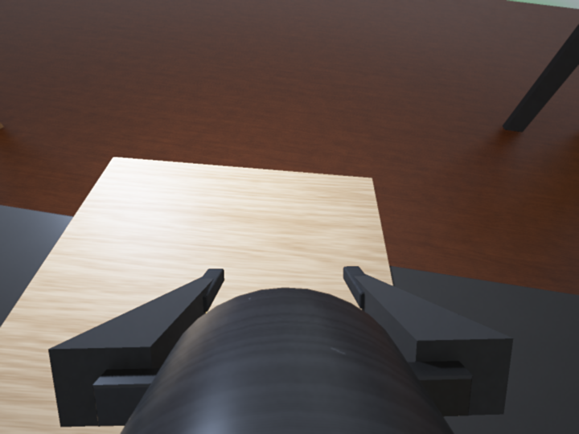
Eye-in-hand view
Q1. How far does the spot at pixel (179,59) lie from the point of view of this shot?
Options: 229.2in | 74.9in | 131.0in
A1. 74.9in

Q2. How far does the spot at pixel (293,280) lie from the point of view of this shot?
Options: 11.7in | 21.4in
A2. 11.7in

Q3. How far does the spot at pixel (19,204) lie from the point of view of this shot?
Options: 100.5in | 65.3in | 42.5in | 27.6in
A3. 42.5in

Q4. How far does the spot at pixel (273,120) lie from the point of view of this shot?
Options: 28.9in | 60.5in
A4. 60.5in

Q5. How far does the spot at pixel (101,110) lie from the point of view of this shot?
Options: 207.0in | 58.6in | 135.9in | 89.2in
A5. 58.6in

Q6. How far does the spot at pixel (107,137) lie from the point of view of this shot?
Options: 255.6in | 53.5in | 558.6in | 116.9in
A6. 53.5in

